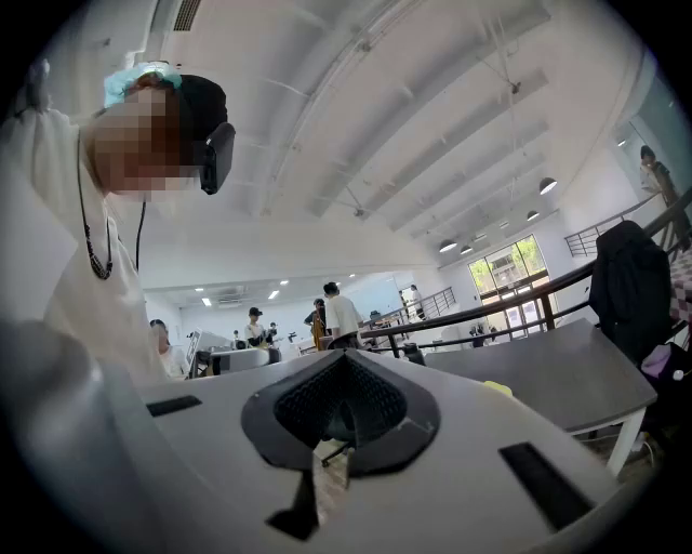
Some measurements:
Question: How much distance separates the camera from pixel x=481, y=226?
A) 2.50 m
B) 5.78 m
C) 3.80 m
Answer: C)

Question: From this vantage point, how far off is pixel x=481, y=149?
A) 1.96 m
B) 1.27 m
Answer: A)

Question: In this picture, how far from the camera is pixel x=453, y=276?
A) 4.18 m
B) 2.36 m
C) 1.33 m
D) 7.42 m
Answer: A)

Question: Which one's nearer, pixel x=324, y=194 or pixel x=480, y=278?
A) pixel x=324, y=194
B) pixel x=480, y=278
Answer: A)

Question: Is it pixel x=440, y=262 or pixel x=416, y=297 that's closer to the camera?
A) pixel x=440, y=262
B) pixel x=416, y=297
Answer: B)

